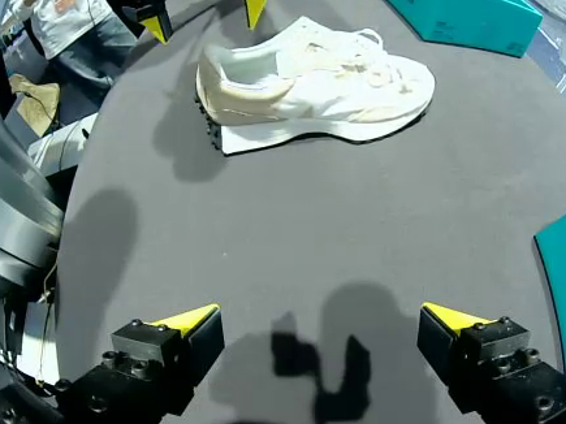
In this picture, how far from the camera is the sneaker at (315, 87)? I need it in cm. 24.9 centimeters
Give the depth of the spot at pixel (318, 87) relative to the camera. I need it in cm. 25.0 centimeters
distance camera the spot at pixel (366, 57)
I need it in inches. 9.5 inches
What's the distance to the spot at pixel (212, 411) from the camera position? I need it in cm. 20.0 centimeters
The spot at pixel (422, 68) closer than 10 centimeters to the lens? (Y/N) N
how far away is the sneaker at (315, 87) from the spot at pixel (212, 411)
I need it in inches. 12.7 inches
